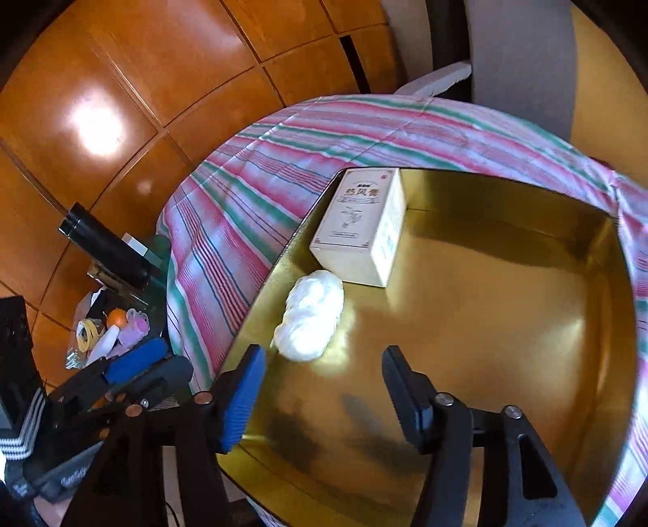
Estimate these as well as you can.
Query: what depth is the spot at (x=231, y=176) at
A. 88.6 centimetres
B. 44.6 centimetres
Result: B
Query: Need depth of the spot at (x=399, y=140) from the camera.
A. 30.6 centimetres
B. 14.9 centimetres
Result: A
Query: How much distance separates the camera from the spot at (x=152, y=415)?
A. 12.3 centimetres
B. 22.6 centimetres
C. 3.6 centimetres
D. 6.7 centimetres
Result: D
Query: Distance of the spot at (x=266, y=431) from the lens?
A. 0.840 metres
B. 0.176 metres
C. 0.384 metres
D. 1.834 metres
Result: B
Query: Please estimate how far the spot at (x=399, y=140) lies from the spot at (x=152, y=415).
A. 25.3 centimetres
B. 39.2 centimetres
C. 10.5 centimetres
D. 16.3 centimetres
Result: B
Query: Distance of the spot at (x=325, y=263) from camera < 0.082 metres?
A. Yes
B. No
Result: B
